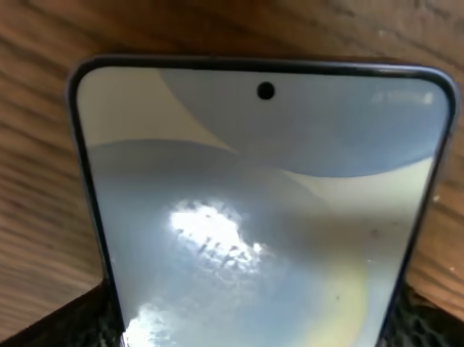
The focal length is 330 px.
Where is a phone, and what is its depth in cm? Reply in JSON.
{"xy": [263, 205], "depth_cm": 7.4}
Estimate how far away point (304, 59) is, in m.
0.069
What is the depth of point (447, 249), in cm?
9.4
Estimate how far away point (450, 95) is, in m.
0.070
